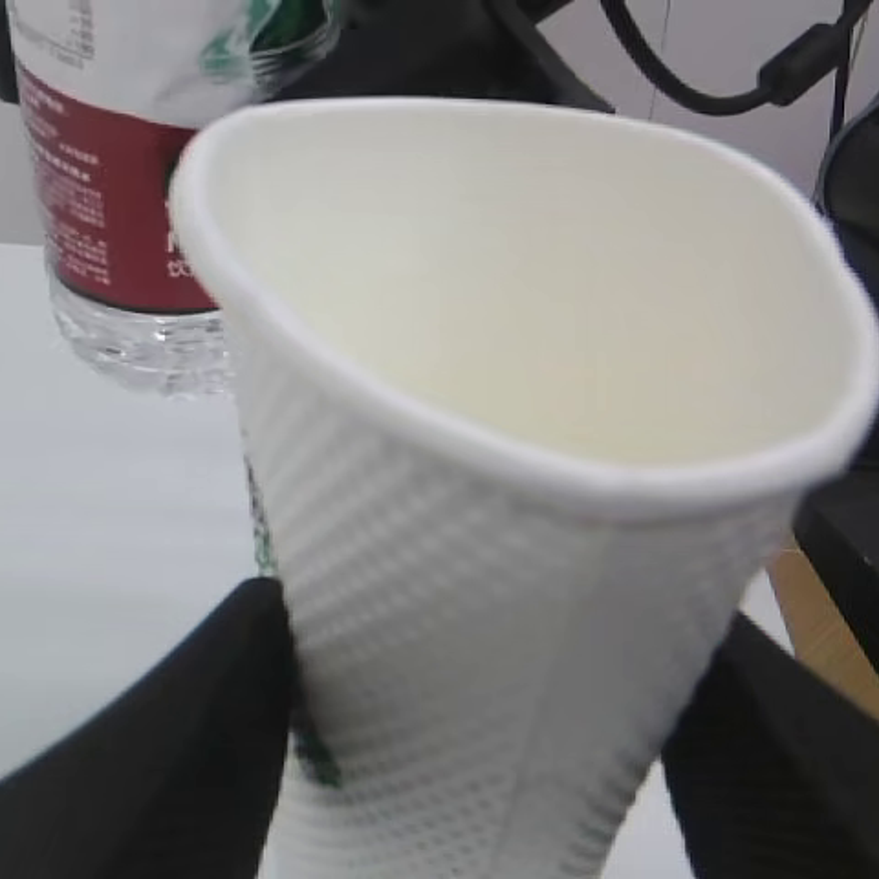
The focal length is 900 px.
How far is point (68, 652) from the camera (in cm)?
36.3
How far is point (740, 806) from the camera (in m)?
0.090
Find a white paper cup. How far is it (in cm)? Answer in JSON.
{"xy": [528, 493], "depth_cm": 6.5}
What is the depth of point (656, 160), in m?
0.110
